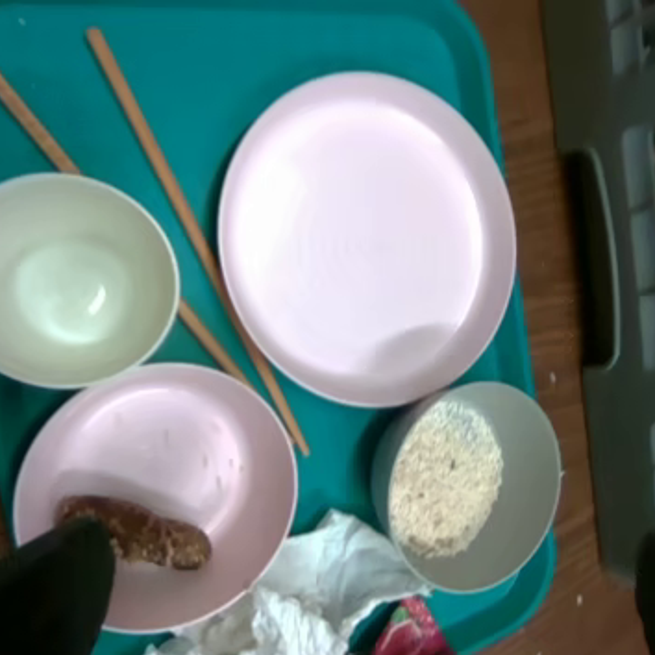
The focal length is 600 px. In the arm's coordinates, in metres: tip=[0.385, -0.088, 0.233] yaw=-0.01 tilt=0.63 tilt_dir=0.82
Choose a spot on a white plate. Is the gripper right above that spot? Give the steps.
White plate: at (369, 222)
Going straight down, the gripper lands at: (178, 399)
Gap right in the image ~ 0.109 m
Gap up in the image ~ 0.097 m
Image right, in the arm's axes = (cos(yaw), sin(yaw)) = (cos(-0.01), sin(-0.01)) = (1.000, -0.010)
Image up, in the arm's axes = (-sin(yaw), cos(yaw)) = (0.010, 1.000)
Move = gap right * image right + gap up * image up = 0.109 * (1.000, -0.010) + 0.097 * (0.010, 1.000) = (0.110, 0.096) m
Target = tip + move = (0.385, -0.088) + (0.110, 0.096) = (0.495, 0.008) m
Length of the move = sqrt(0.110**2 + 0.096**2) = 0.146 m
Lined up (within 0.02 m)? 0.146 >= 0.02, so no
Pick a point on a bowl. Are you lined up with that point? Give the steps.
Bowl: at (56, 267)
Going straight down, the gripper lands at: (178, 399)
Gap right in the image ~ -0.053 m
Gap up in the image ~ 0.061 m
Image right, in the arm's axes = (cos(yaw), sin(yaw)) = (cos(-0.01), sin(-0.01)) = (1.000, -0.010)
Image up, in the arm's axes = (-sin(yaw), cos(yaw)) = (0.010, 1.000)
Move = gap right * image right + gap up * image up = -0.053 * (1.000, -0.010) + 0.061 * (0.010, 1.000) = (-0.052, 0.062) m
Target = tip + move = (0.385, -0.088) + (-0.052, 0.062) = (0.333, -0.026) m
Length of the move = sqrt((-0.052)**2 + 0.062**2) = 0.081 m
Lined up (within 0.02 m)? 0.081 >= 0.02, so no
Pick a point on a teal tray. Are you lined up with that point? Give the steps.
Teal tray: at (217, 54)
Going straight down, the gripper lands at: (178, 399)
Gap right in the image ~ 0.020 m
Gap up in the image ~ 0.179 m
Image right, in the arm's axes = (cos(yaw), sin(yaw)) = (cos(-0.01), sin(-0.01)) = (1.000, -0.010)
Image up, in the arm's axes = (-sin(yaw), cos(yaw)) = (0.010, 1.000)
Move = gap right * image right + gap up * image up = 0.020 * (1.000, -0.010) + 0.179 * (0.010, 1.000) = (0.022, 0.179) m
Target = tip + move = (0.385, -0.088) + (0.022, 0.179) = (0.407, 0.091) m
Length of the move = sqrt(0.022**2 + 0.179**2) = 0.180 m
Lined up (within 0.02 m)? 0.180 >= 0.02, so no
